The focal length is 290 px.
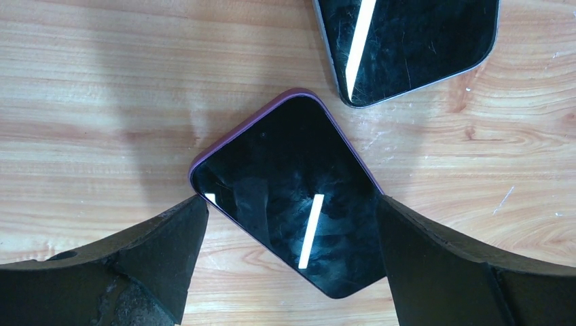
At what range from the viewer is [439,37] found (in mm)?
119

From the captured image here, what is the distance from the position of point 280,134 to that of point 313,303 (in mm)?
146

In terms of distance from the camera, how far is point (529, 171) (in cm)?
17.9

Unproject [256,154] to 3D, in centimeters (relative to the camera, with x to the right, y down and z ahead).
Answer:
(-1.7, -0.5, 13.4)

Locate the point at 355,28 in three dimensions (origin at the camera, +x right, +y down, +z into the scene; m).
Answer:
(0.024, -0.053, 0.112)

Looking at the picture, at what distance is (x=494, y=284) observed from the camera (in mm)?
63

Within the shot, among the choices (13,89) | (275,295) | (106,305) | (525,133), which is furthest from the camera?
(275,295)

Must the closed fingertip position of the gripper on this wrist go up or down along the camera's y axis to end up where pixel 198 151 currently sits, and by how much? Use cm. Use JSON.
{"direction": "up", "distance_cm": 2.4}

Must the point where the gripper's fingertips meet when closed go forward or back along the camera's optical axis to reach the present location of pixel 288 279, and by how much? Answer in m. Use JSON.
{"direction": "forward", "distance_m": 0.048}

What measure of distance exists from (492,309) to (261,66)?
10.9cm

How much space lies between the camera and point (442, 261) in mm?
85

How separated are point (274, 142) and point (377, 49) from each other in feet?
0.19

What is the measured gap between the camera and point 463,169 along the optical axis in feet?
0.56

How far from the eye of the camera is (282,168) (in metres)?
0.14

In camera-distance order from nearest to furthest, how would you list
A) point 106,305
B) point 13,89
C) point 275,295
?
point 106,305 → point 13,89 → point 275,295

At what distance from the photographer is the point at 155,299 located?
0.309 ft

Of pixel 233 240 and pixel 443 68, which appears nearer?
pixel 443 68

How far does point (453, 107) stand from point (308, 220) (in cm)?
9.4

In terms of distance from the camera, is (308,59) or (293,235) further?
(293,235)

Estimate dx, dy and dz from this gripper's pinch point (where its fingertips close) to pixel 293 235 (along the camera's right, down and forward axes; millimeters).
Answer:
(1, 21, 15)

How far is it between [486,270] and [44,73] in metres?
0.16

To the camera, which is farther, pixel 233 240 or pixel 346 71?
pixel 233 240

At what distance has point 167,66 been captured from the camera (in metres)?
0.12

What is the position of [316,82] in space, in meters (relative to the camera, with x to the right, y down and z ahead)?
(0.010, -0.037, 0.129)

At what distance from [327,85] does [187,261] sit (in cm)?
9.6

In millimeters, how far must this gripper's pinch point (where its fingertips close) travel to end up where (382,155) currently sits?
54

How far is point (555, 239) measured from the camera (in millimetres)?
223
